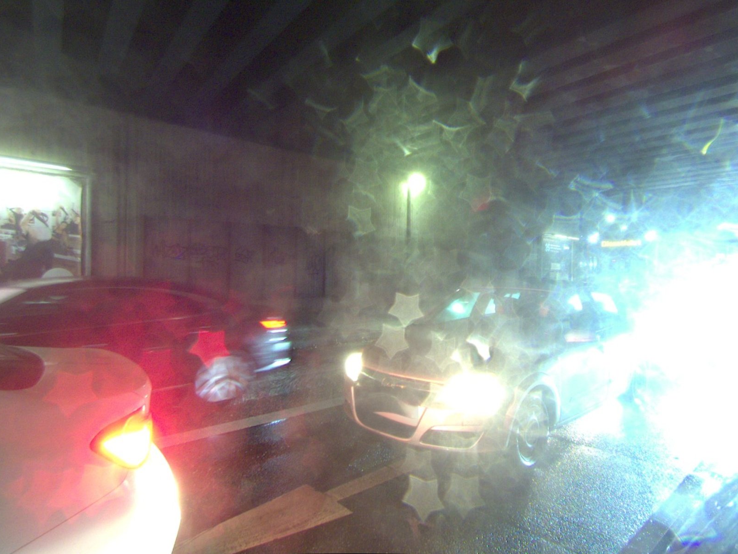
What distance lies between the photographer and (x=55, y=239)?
29.7 ft

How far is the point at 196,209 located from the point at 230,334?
278 inches

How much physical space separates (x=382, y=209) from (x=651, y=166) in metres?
10.0

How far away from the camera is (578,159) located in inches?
639

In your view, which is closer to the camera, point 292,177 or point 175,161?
point 175,161

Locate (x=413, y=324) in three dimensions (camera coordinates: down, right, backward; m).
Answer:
(0.49, 0.48, -4.94)

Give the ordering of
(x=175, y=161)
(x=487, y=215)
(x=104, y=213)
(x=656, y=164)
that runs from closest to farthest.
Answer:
(x=104, y=213), (x=175, y=161), (x=656, y=164), (x=487, y=215)

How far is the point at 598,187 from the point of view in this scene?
21048 mm

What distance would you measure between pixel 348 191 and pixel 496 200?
896 cm

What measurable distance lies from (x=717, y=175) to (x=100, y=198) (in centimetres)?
2141

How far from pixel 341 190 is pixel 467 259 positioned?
23.9ft

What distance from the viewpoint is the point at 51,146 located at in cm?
906

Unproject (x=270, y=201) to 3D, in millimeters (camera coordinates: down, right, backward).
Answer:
(-2037, -2735, -12654)

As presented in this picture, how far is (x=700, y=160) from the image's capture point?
1614 centimetres

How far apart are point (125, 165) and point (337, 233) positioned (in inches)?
248

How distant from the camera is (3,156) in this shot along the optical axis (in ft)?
26.2

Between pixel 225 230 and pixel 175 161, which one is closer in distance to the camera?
pixel 175 161

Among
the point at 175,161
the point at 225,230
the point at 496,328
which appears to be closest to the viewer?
the point at 496,328

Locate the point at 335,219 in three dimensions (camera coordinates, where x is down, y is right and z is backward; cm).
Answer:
(-172, -107, -1428)

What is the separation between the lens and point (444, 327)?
15.1ft

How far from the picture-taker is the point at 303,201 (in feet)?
44.1

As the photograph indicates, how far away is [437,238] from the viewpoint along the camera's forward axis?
58.8 feet

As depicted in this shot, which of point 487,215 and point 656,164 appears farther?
point 487,215
